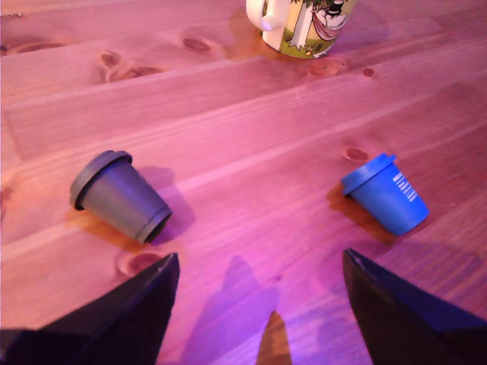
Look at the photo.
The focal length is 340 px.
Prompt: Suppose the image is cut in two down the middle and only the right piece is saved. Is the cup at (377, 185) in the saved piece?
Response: Yes

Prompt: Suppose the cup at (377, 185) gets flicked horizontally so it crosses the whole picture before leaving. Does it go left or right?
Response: Left

